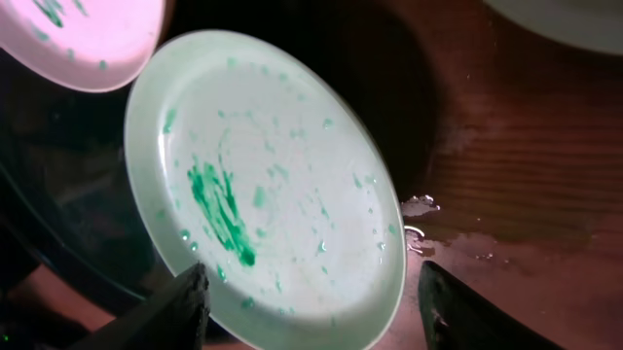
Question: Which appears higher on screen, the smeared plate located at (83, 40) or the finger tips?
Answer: the smeared plate located at (83, 40)

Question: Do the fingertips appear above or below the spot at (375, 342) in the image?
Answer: above

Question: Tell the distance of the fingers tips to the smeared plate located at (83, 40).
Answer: 218 millimetres

